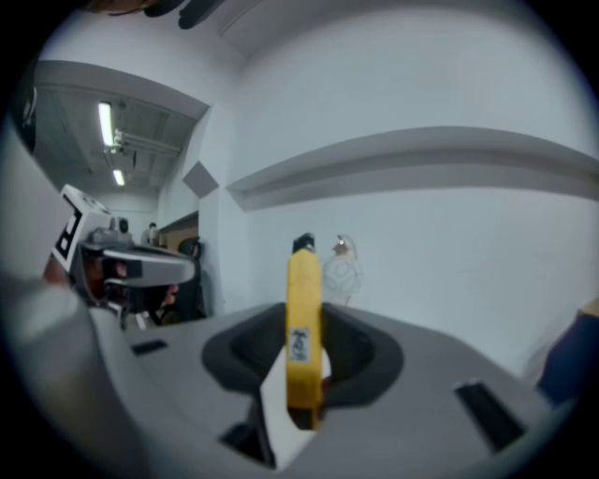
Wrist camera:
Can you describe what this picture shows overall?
A wide-angle fisheye view shows a yellow object with a small label standing upright in the middle, in front of grey and black gripper parts. Behind it is a plain pale wall with a long ledge. On the left, a device with a black-and-white marker is visible near an opening to another area with ceiling lights.
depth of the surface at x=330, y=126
0.414 m
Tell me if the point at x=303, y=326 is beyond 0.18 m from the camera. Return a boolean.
false
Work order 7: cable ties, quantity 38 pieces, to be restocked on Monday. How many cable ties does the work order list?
The work order lists 38 pieces.
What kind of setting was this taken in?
It was taken indoors, in a room with plain, pale walls.
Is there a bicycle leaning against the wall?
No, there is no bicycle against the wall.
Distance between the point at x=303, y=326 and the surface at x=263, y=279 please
0.783 m
